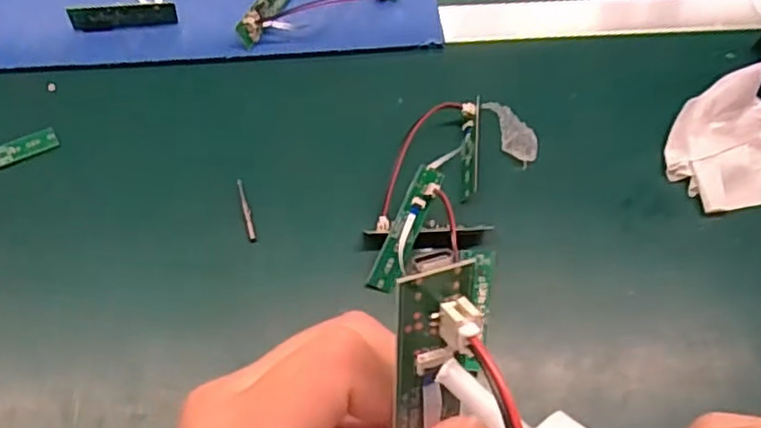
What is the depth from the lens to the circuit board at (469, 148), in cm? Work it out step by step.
Edge pixels: (471, 101), (467, 200)
Physical size parallel to the image plane ~ 7.1 cm
Apparent size = sqrt((471 - 467)**2 + (200 - 101)**2) = 99 px
Focal length ~ 640 px
Depth = focal length * physical size / apparent size = 640 * 7.1 / 99 = 45.9 cm
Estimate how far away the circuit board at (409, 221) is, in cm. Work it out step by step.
Edge pixels: (434, 169), (379, 291)
Physical size parallel to the image plane ~ 8.6 cm
Apparent size = sqrt((434 - 379)**2 + (291 - 169)**2) = 134 px
Depth = focal length * physical size / apparent size = 640 * 8.6 / 134 = 41.1 cm
